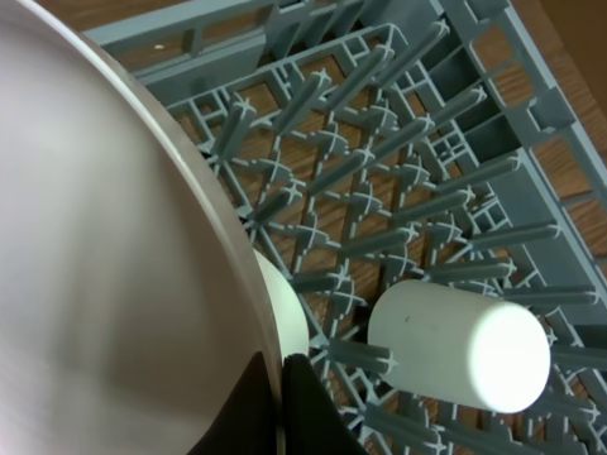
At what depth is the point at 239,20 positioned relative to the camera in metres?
0.254

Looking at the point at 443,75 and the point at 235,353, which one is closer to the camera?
the point at 235,353

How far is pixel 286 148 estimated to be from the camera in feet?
1.040

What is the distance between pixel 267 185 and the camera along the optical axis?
0.296 metres

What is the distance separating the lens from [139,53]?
217 millimetres

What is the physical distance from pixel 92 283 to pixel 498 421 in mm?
337

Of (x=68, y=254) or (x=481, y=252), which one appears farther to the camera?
(x=481, y=252)

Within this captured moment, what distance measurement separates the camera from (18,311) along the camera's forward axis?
0.321 feet

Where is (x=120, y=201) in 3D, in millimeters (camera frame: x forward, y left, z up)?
(86, 39, 6)

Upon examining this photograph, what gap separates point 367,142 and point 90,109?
28.2 centimetres

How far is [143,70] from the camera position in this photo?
0.228 m

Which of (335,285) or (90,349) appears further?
(335,285)

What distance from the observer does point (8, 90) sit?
0.079 m

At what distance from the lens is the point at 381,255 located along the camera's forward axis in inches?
12.54

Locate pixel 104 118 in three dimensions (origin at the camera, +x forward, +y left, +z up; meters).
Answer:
(0.079, 0.040, 0.022)

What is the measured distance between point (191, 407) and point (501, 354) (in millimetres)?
178

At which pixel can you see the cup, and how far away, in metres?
(459, 348), 0.218 metres

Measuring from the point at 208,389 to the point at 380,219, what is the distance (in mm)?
253
